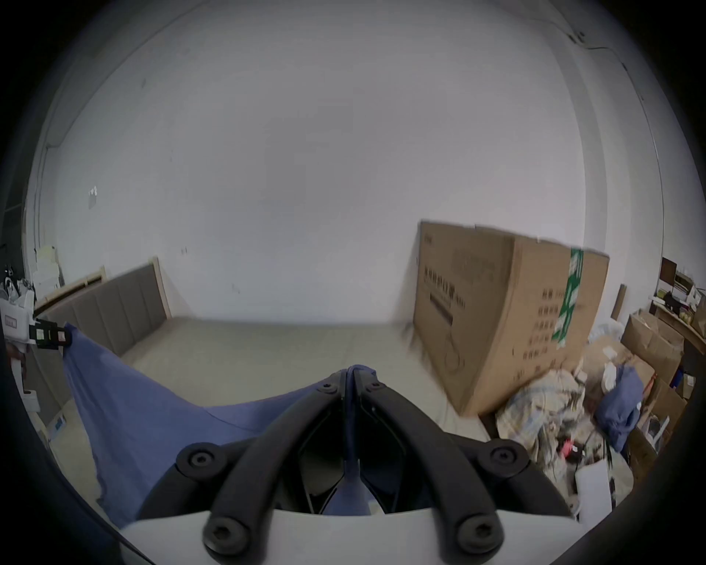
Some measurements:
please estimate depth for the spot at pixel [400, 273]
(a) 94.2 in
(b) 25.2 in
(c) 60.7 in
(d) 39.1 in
(d) 39.1 in
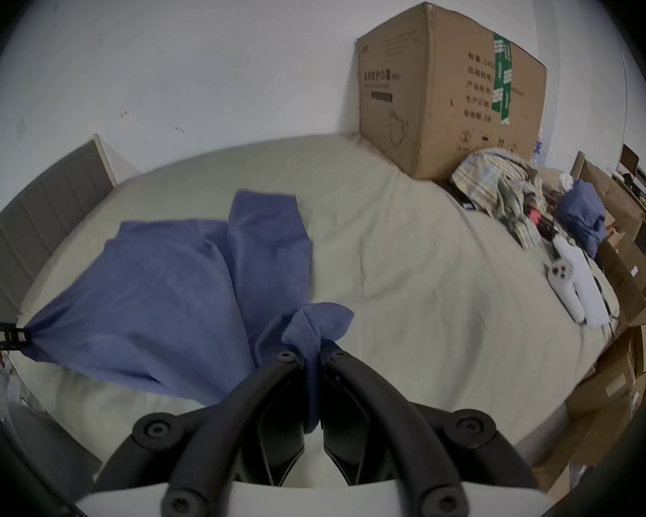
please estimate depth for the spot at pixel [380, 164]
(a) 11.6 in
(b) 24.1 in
(b) 24.1 in
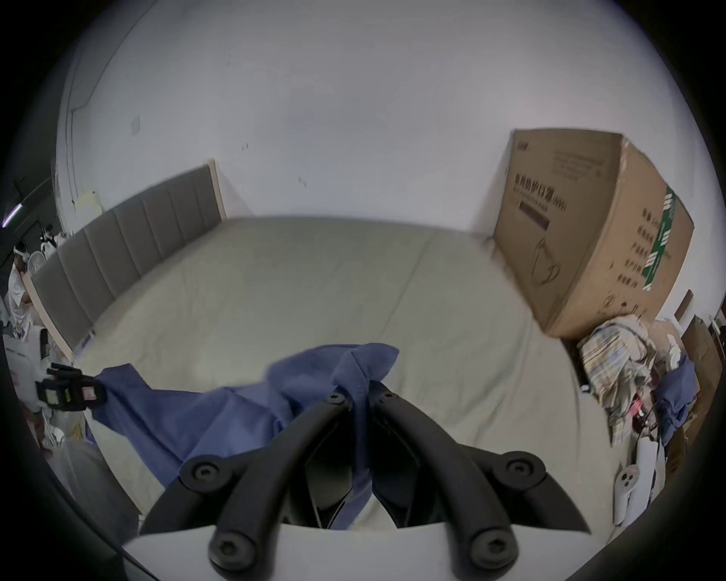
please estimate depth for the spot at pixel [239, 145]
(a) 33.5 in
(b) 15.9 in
(a) 33.5 in
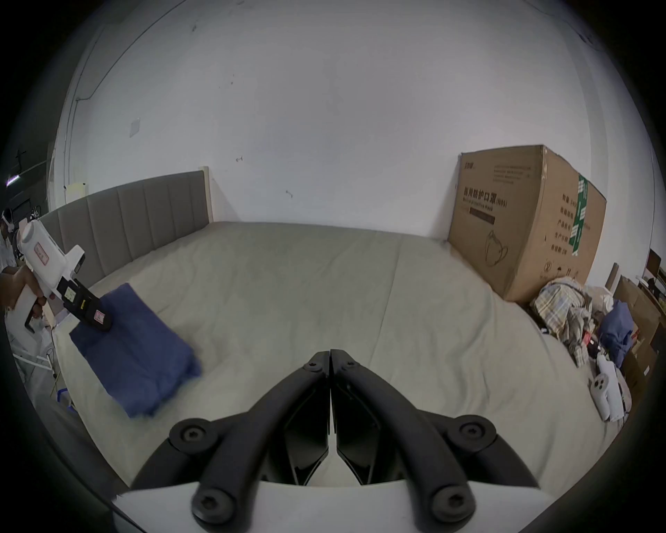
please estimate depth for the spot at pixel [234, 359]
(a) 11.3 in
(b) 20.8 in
(a) 11.3 in
